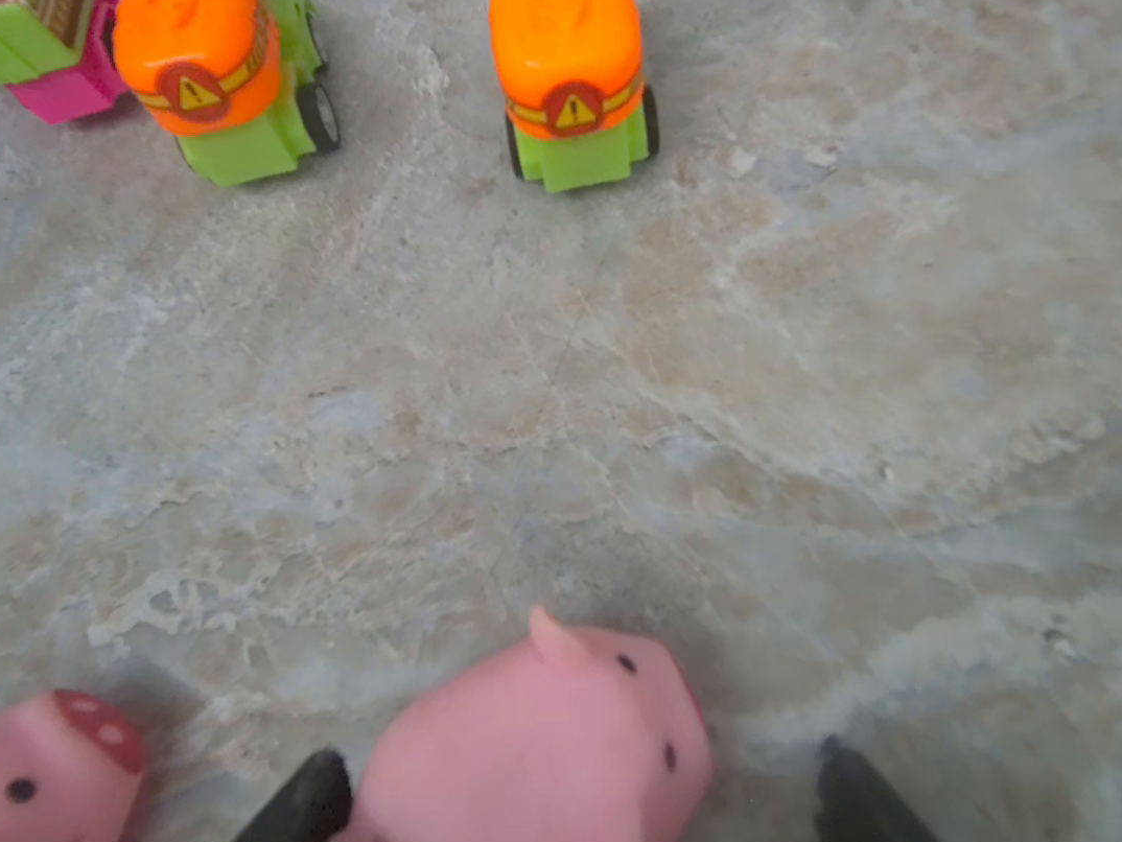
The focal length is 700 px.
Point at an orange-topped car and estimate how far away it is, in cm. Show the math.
Location: (565, 4)
Edge pixels: (498, 73), (643, 47)
Size in pixels = √((643 - 498)² + (73 - 47)²) = 147 px
Real size ≈ 2.4 cm
Distance = focal length × real size / size in pixels = 700 × 2.4 / 147 = 11.4 cm
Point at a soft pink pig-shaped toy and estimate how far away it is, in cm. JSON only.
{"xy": [537, 774], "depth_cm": 8.2}
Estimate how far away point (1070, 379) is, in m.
0.122
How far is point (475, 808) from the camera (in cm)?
8.1
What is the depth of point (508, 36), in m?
0.117
